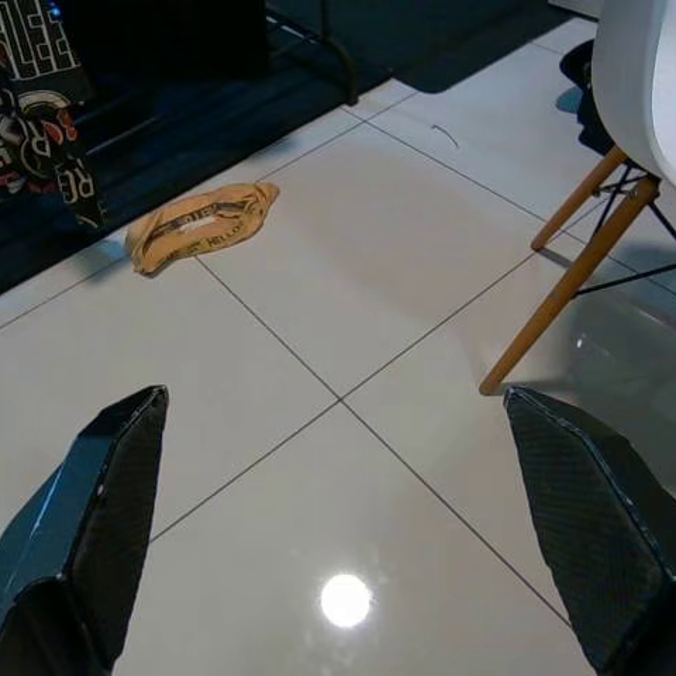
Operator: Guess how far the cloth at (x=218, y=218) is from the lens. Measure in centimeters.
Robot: Around 123.6 cm.
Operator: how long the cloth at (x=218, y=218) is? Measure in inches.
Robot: Around 13.7 in.
